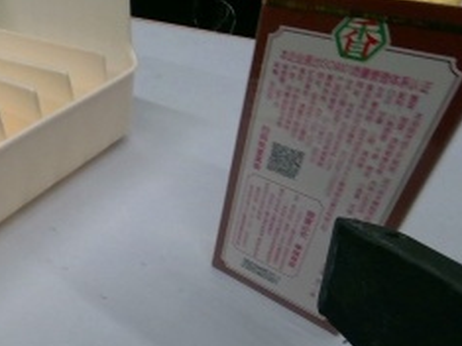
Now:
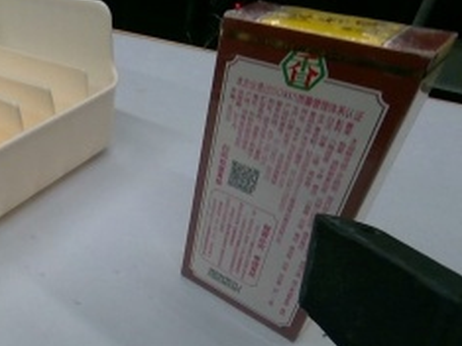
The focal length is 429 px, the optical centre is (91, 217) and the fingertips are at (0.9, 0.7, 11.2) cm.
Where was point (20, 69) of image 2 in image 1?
[35, 55]
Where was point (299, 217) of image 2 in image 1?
[349, 202]
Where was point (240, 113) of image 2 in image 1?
[284, 89]
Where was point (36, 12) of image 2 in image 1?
out of view
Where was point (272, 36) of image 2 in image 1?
[324, 1]
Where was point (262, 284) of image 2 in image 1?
[303, 274]
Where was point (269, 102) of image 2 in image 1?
[317, 76]
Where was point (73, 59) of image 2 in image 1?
[90, 43]
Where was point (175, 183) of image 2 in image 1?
[199, 171]
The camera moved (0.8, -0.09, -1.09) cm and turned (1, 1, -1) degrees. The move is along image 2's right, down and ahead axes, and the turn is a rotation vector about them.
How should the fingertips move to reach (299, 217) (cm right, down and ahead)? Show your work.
Match in image 1: (349, 202)
Lens distortion: small
Corrected for the turn = (349, 202) rotated by (-1, -1, 1) degrees = (339, 214)
Disparity in x = 339 - 299 = 40 px
Pixels from centre = 339 - 91 = 248 px
Depth = (focal length * move right - pixels from centre * move ahead) / disparity = (429 * 0.8 - 248 * (-1.09)) / 40 = (343.2 - (-270.32)) / 40 = 613.52 / 40 = 15.3 cm
Right of the camera = (x - centre x) * depth / focal length = (299 - 91) * 15.3 / 429 = 7.4 cm
Down from the camera = (y - centre y) * depth / focal length = (217 - 217) * 15.3 / 429 = 0.0 cm
From the fingertips = (right, down, depth) - fingertips = (7.4, 0.0, 15.3) - (0.9, 0.7, 11.2) = (6.5, -0.7, 4.1) cm
If I closed now, would that point be between the fingertips? no
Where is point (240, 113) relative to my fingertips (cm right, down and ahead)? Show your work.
Match in image 1: (284, 89)
Lens distortion: small
Corrected for the turn = (284, 89) rotated by (-1, -1, 1) degrees = (276, 101)
Disparity in x = 276 - 240 = 36 px
Pixels from centre = 276 - 91 = 185 px
Depth = (focal length * move right - pixels from centre * move ahead) / disparity = (429 * 0.8 - 185 * (-1.09)) / 36 = (343.2 - (-201.65)) / 36 = 544.85 / 36 = 15.1 cm
Right of the camera = (x - centre x) * depth / focal length = (240 - 91) * 15.1 / 429 = 5.2 cm
Down from the camera = (y - centre y) * depth / focal length = (113 - 217) * 15.1 / 429 = -3.7 cm
From the fingertips = (right, down, depth) - fingertips = (5.2, -3.7, 15.1) - (0.9, 0.7, 11.2) = (4.3, -4.4, 3.9) cm
If I closed now, would that point be between the fingertips? no
